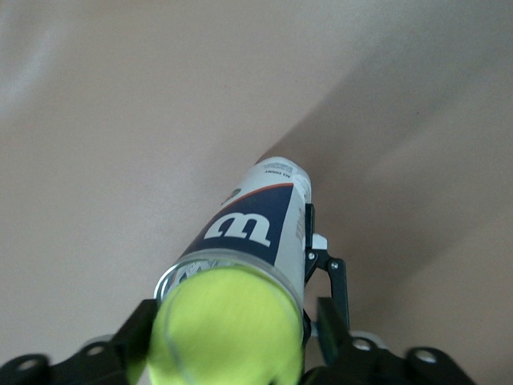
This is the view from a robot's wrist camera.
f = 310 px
[request] From fingertips to the yellow-green tennis ball located at (228, 329), what's the distance? Answer in centimetres. Just the number.
[reply] 4.7
